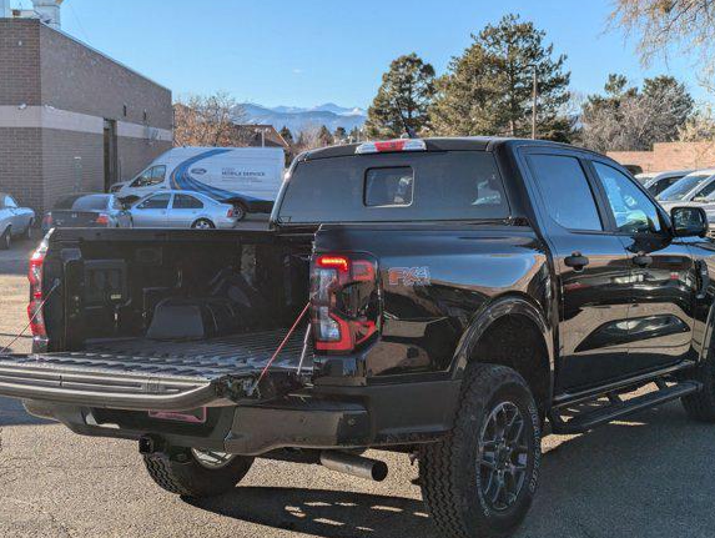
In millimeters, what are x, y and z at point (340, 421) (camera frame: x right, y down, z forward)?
(-71, 621, 3341)

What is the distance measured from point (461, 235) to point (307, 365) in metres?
1.01

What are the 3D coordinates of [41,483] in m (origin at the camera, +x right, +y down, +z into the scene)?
(-1.92, 1.30, 5.00)

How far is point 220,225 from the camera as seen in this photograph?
26.6 m

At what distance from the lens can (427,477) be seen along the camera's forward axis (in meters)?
3.79

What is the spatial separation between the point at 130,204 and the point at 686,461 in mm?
27825

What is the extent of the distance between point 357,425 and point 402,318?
1.61 ft

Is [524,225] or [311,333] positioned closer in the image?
[311,333]

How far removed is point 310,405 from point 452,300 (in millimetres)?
832

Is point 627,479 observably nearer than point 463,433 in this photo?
No

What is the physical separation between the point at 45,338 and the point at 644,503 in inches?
135

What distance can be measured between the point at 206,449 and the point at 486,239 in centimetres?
167

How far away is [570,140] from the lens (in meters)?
62.1

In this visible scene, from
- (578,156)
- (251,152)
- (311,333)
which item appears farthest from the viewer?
(251,152)

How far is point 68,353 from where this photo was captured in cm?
425

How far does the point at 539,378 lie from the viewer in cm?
452

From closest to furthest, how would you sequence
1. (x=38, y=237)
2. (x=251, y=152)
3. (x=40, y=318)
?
(x=40, y=318) < (x=38, y=237) < (x=251, y=152)

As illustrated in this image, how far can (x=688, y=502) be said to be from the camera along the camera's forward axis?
467 centimetres

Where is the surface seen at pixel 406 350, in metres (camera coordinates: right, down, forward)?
(0.21, 0.35, 3.53)

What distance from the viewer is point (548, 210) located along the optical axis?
15.3 feet

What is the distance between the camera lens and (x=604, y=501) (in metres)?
4.68

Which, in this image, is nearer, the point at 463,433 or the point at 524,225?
the point at 463,433

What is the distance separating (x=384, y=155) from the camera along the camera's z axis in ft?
16.2
